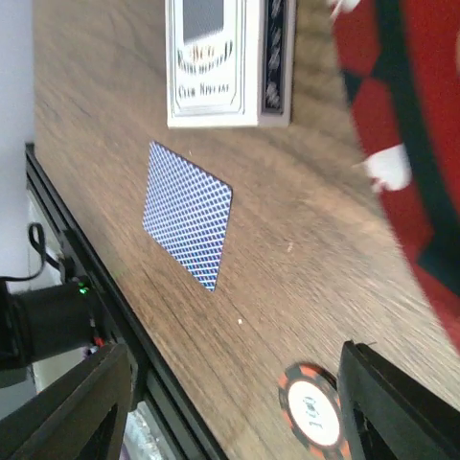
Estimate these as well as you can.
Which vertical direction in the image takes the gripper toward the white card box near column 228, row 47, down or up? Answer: up
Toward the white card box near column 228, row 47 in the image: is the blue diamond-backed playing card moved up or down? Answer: up
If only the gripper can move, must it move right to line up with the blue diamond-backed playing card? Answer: Nope.
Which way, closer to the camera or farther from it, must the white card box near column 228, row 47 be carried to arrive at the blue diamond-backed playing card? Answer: farther
